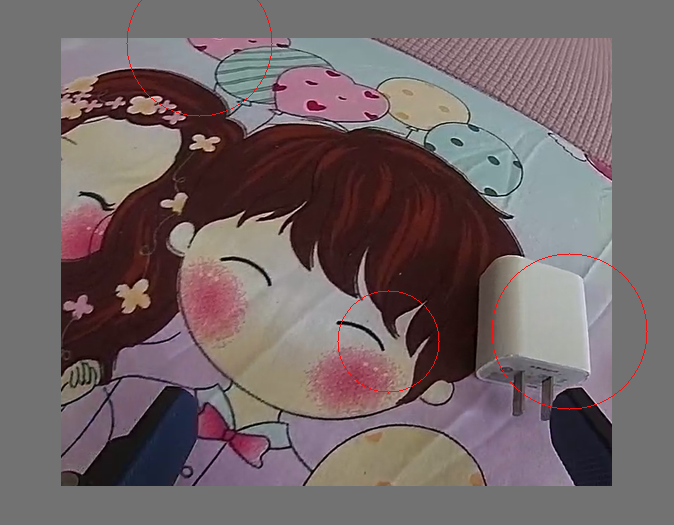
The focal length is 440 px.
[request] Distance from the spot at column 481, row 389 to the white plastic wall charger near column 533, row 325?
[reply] 1.2 in
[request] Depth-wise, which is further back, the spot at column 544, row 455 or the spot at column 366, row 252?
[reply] The spot at column 366, row 252
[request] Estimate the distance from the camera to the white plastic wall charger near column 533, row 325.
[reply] 5.5 in
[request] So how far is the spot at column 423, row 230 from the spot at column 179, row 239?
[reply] 3.9 in
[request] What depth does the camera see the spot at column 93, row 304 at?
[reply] 5.4 in
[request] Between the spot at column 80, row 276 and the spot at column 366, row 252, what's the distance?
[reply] 4.4 in
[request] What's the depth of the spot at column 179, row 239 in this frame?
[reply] 6.2 in
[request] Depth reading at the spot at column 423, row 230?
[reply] 7.1 in
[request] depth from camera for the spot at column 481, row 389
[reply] 5.8 in
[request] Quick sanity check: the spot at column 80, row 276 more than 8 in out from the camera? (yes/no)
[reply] No
